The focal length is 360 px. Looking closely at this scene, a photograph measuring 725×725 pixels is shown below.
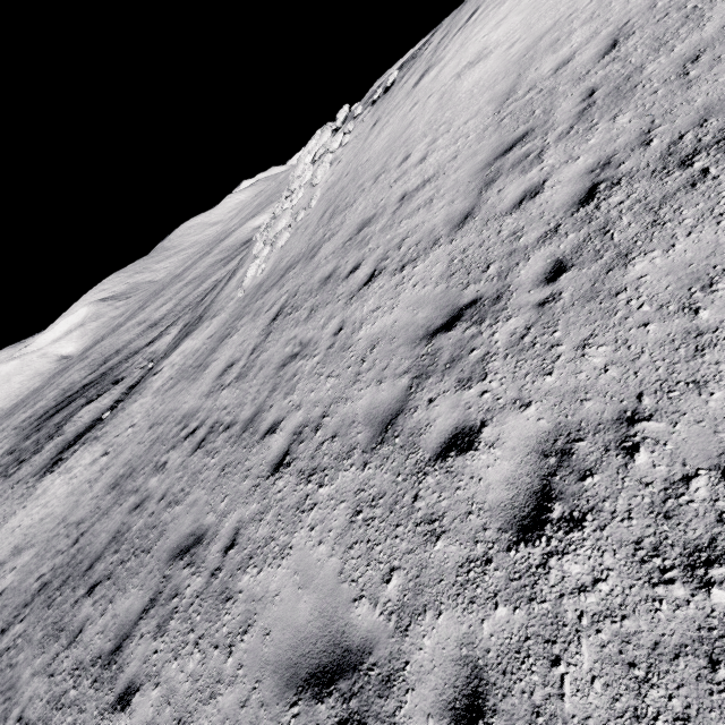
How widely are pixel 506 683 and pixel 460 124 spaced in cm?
1058

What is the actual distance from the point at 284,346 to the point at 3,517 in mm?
23731

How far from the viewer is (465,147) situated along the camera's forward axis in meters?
8.27

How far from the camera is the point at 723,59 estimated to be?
14.8 ft

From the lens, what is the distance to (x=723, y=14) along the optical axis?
5012mm

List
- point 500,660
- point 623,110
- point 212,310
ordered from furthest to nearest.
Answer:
point 212,310 > point 623,110 > point 500,660

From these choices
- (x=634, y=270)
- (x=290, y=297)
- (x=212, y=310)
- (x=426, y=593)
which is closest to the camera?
(x=426, y=593)

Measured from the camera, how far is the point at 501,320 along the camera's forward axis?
446 cm

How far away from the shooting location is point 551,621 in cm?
245

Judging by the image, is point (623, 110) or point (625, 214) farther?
point (623, 110)

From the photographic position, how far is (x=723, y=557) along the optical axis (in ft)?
6.89

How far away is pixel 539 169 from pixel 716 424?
488 centimetres

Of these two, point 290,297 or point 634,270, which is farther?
point 290,297

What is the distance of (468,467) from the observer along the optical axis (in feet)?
11.7

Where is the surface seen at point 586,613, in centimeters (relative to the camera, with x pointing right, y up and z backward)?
(145, -163, -236)

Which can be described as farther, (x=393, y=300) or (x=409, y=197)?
(x=409, y=197)

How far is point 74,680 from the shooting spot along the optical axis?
6.25 metres

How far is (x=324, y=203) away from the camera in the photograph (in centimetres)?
1415

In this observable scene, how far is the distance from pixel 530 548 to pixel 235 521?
4659 millimetres

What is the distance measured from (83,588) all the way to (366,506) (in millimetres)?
8614

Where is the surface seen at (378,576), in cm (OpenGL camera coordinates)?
(16, -208, -353)

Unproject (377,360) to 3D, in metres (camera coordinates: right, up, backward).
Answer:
(0.24, 0.03, -5.79)

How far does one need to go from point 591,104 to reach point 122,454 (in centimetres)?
1715
